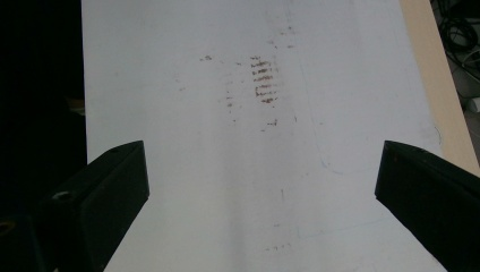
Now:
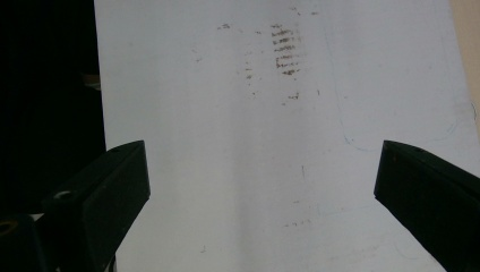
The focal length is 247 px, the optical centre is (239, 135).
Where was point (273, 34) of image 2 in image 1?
[252, 65]
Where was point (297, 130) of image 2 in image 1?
[276, 155]
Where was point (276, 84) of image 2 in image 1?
[256, 111]
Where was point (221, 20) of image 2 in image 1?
[203, 53]
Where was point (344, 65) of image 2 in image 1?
[319, 93]
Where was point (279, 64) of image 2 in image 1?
[258, 92]
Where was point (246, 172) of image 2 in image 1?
[227, 197]
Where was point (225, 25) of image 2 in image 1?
[207, 57]
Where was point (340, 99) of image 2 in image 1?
[316, 125]
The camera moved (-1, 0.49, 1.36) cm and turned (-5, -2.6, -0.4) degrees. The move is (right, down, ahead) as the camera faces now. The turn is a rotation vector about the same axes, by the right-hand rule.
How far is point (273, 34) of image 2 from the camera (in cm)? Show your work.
Same point in image 1: (252, 65)
Lens distortion: small
Corrected for the turn = (252, 65) rotated by (5, 2.6, 0.4) degrees = (264, 41)
Shift in x = 264 - 273 = -9 px, too small to triangulate
Depth ≈ 33.2 cm
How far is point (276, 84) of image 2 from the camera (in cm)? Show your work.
Same point in image 1: (256, 111)
Lens distortion: small
Corrected for the turn = (256, 111) rotated by (5, 2.6, 0.4) degrees = (268, 89)
Shift in x = 268 - 276 = -8 px, too small to triangulate
Depth ≈ 32.6 cm
